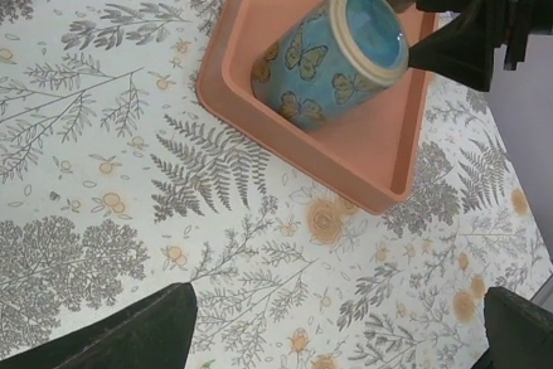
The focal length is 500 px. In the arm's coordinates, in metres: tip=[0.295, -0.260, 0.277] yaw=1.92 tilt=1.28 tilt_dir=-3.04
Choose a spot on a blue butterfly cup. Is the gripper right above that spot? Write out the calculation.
Blue butterfly cup: pixel (345, 54)
Going straight down, the gripper lands at: (98, 349)
Offset right in the image ≈ 0.100 m
Offset up in the image ≈ 0.207 m
Image right, in the arm's axes = (cos(yaw), sin(yaw)) = (cos(1.92), sin(1.92)) = (-0.342, 0.940)
Image up, in the arm's axes = (-sin(yaw), cos(yaw)) = (-0.940, -0.342)
Move = offset right · image right + offset up · image up = 0.100 · (-0.342, 0.940) + 0.207 · (-0.940, -0.342) = (-0.229, 0.023) m
Target = tip + move = (0.295, -0.260) + (-0.229, 0.023) = (0.066, -0.237) m
Distance to move = √((-0.229)² + 0.023²) = 0.230 m
Lined up (within 0.02 m)? 0.230 ≥ 0.02, so no
